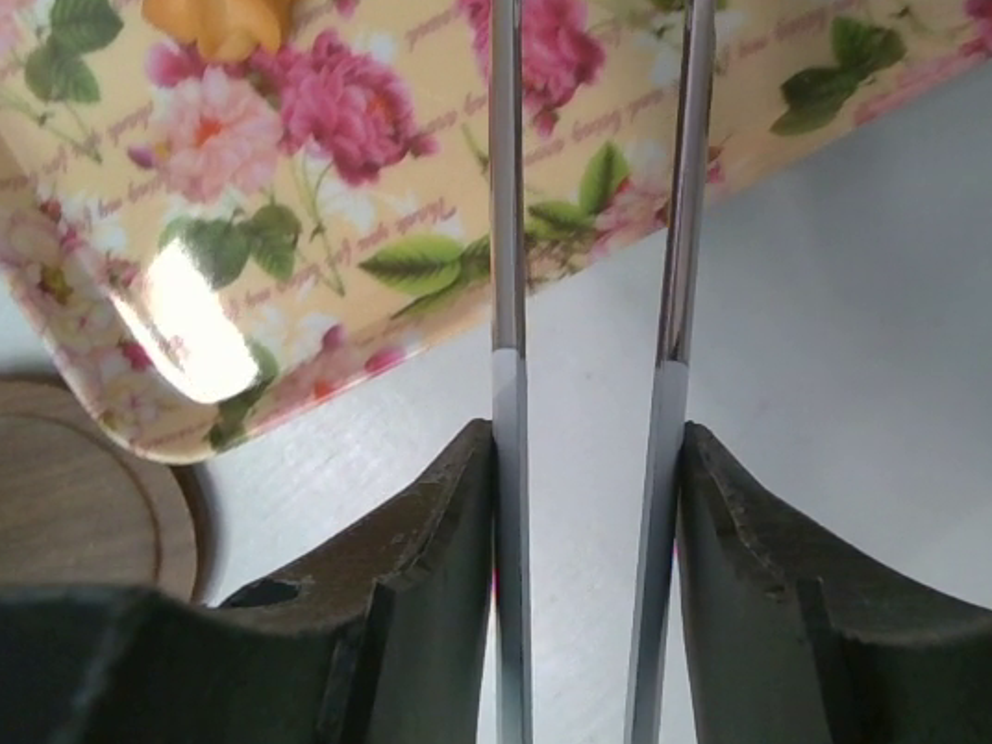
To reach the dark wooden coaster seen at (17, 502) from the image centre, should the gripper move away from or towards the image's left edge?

Towards

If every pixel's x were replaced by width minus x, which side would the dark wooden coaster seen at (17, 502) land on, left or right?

Right

